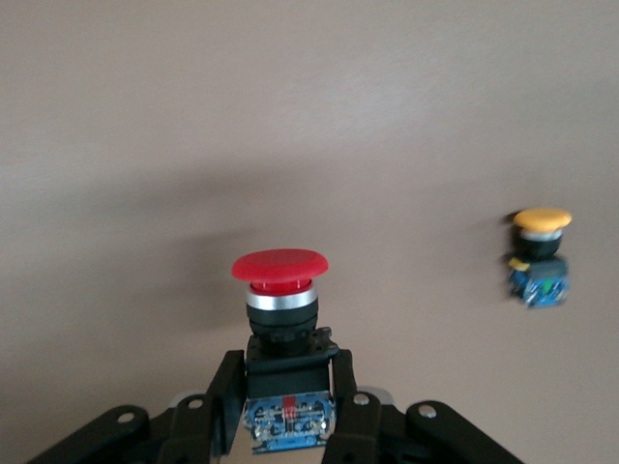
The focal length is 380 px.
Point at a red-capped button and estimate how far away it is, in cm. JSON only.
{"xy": [282, 271], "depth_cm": 14.4}
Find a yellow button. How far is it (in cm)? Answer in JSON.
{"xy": [536, 219], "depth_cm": 29.5}
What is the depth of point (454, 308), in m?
0.334
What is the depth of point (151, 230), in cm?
30.3
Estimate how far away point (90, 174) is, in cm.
29.0
